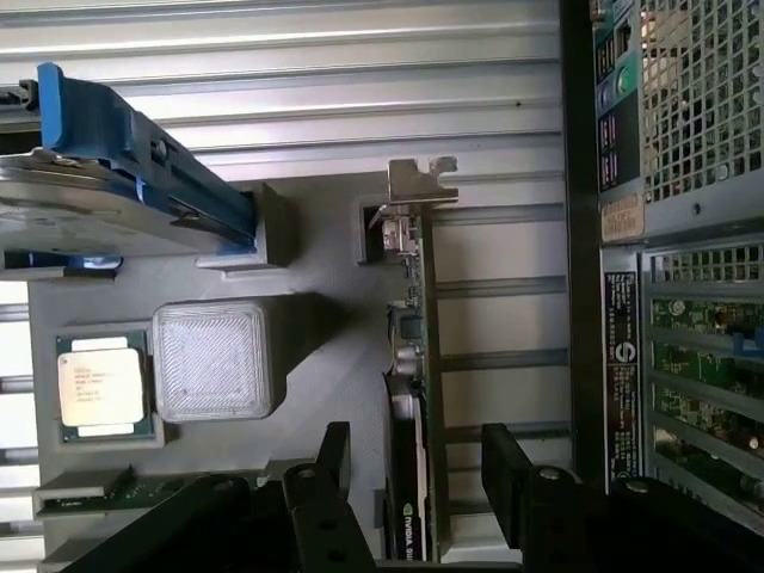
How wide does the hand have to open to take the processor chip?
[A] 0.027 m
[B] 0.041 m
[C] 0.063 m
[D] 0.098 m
[B] 0.041 m
